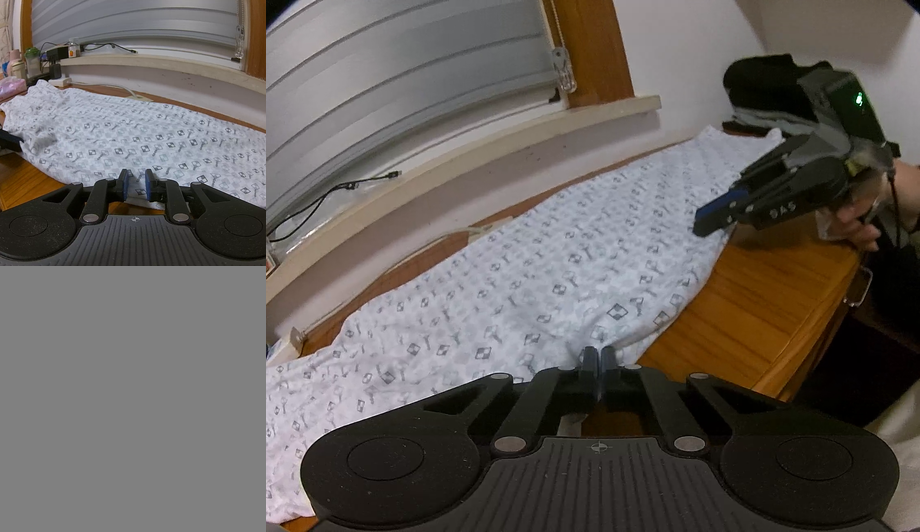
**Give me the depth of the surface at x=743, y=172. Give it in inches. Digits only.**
10.4

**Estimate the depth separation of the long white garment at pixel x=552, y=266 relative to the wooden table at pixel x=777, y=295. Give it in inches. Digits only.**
2.8

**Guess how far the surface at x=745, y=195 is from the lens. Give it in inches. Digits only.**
9.4

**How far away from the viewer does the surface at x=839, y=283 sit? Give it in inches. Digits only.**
7.9

